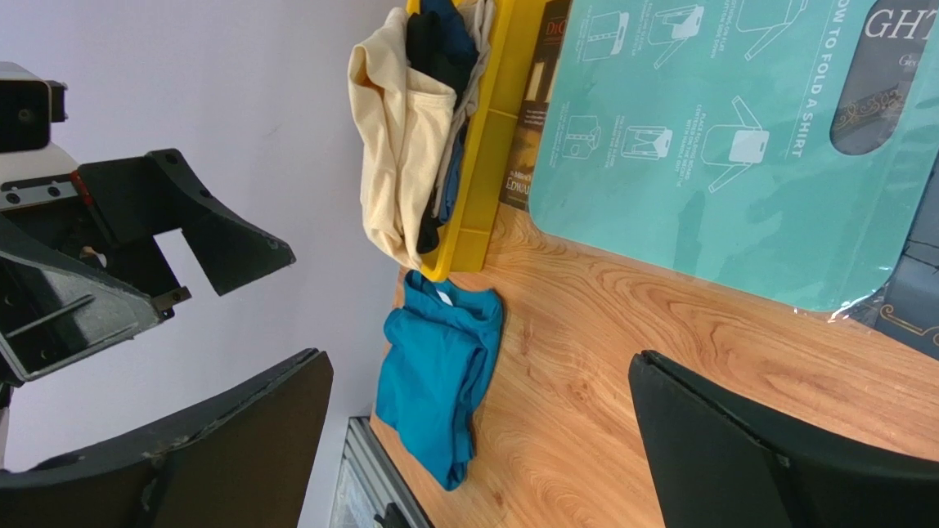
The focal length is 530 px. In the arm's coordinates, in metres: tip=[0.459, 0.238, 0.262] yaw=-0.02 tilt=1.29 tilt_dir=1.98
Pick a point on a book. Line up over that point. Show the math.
Book: at (509, 186)
Going straight down, the gripper lands at: (853, 369)
Error right in the picture ≈ -0.287 m
Error up in the picture ≈ 0.197 m
Picture right, in the arm's axes = (cos(yaw), sin(yaw)) = (cos(-0.02), sin(-0.02)) = (1.000, -0.020)
Picture up, in the arm's axes = (-sin(yaw), cos(yaw)) = (0.020, 1.000)
Move = error right × picture right + error up × picture up = -0.287 × (1.000, -0.020) + 0.197 × (0.020, 1.000) = (-0.283, 0.203) m
Target = tip + move = (0.459, 0.238) + (-0.283, 0.203) = (0.176, 0.441) m
Length of the move = √((-0.283)² + 0.203²) = 0.348 m
Lined up before the move (within 0.02 m)? 0.348 ≥ 0.02, so no
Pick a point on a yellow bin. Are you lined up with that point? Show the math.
Yellow bin: at (459, 256)
Going straight down, the gripper lands at: (853, 369)
Error right in the picture ≈ -0.347 m
Error up in the picture ≈ 0.133 m
Picture right, in the arm's axes = (cos(yaw), sin(yaw)) = (cos(-0.02), sin(-0.02)) = (1.000, -0.020)
Picture up, in the arm's axes = (-sin(yaw), cos(yaw)) = (0.020, 1.000)
Move = error right × picture right + error up × picture up = -0.347 × (1.000, -0.020) + 0.133 × (0.020, 1.000) = (-0.344, 0.140) m
Target = tip + move = (0.459, 0.238) + (-0.344, 0.140) = (0.115, 0.378) m
Length of the move = √((-0.344)² + 0.140²) = 0.371 m
Lined up (within 0.02 m)? 0.371 ≥ 0.02, so no
